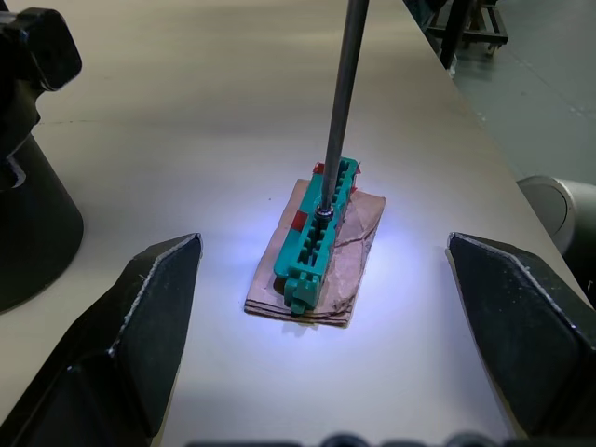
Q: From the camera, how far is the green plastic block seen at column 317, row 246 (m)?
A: Roughly 0.092 m.
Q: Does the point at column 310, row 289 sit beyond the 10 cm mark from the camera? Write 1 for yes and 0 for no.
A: 0
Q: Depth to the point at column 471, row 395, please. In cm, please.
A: Roughly 7.9 cm.
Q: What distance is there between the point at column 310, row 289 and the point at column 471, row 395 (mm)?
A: Roughly 42 mm.
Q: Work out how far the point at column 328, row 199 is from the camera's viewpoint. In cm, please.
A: Roughly 9.3 cm.
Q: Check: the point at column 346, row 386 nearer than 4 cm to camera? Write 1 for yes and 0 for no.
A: 0
